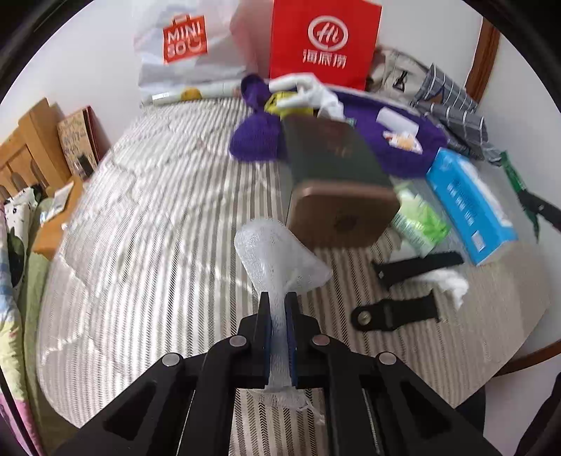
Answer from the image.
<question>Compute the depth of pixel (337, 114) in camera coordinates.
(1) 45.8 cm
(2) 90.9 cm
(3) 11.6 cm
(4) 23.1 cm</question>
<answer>4</answer>
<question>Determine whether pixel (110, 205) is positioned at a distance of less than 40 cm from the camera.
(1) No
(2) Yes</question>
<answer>2</answer>
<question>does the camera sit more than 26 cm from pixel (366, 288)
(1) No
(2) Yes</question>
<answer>1</answer>
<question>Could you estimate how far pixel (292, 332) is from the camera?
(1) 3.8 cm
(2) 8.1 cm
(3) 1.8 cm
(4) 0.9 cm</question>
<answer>2</answer>
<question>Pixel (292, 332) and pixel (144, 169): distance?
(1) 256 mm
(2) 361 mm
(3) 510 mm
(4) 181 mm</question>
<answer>1</answer>
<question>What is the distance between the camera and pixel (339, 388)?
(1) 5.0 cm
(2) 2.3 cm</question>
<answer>1</answer>
